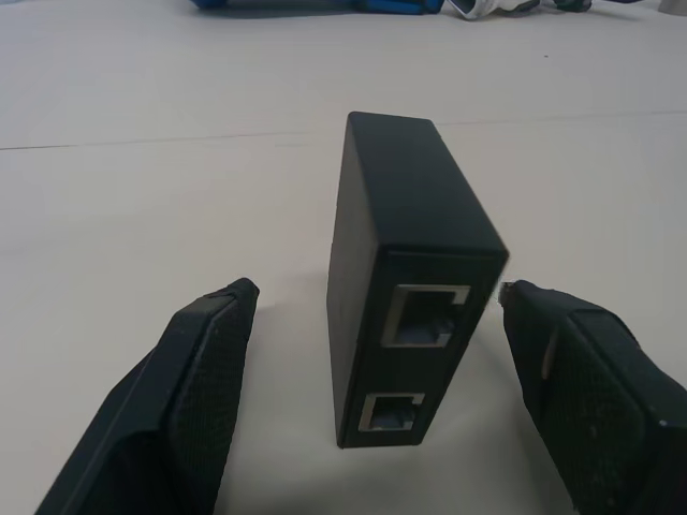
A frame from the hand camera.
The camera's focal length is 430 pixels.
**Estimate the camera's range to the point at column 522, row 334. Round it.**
approx. 9 cm

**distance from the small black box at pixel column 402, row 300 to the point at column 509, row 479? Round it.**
approx. 5 cm

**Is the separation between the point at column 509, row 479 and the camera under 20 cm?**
yes

